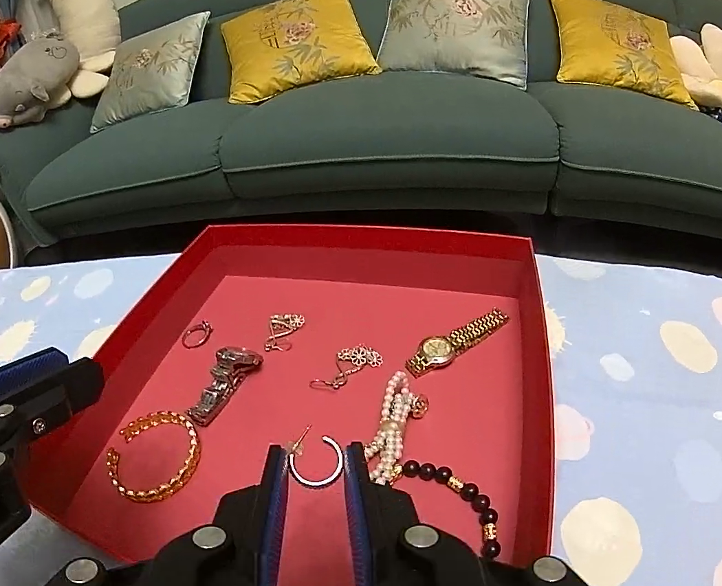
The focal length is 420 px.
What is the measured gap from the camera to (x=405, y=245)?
0.282m

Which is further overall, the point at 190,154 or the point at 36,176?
the point at 36,176

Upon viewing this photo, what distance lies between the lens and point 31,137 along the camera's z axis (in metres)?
0.981

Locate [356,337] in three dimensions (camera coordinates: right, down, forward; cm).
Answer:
(-0.3, 2.8, 26.9)

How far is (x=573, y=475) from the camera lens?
177 millimetres

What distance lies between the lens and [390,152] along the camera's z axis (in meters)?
0.776

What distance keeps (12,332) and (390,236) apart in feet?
1.242

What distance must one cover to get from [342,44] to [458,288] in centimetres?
102.1

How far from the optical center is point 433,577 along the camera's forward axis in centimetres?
6.3

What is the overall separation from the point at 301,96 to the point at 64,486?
96.6cm

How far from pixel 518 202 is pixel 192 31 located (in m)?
1.115

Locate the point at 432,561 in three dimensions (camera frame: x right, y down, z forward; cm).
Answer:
(1.5, 4.9, 6.6)

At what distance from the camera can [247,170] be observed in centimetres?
84.4

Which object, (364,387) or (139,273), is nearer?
(364,387)

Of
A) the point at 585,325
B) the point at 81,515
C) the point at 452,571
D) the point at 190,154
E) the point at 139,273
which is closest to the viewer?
the point at 452,571

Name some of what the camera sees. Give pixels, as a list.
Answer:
- red tray (536, 327)
- hoop earring (317, 466)

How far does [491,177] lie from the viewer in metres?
0.776

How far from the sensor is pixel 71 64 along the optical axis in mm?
1057
